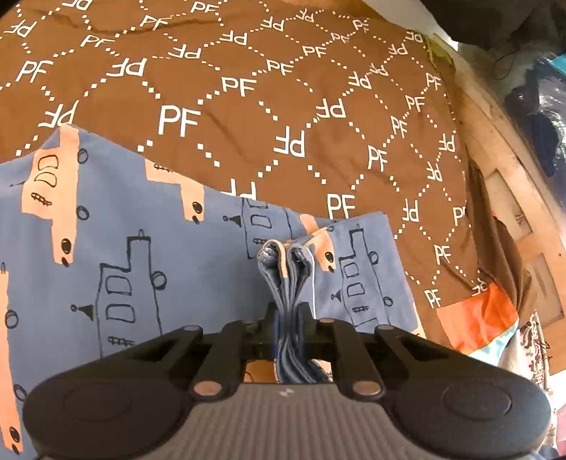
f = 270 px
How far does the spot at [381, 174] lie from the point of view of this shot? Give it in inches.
10.8 in.
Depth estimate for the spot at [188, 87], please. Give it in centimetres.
18.6 cm.
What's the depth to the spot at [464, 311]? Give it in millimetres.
256 mm.
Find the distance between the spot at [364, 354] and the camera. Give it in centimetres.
7.3 cm.
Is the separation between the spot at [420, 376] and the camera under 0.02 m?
No.
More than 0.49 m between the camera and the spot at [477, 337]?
No.
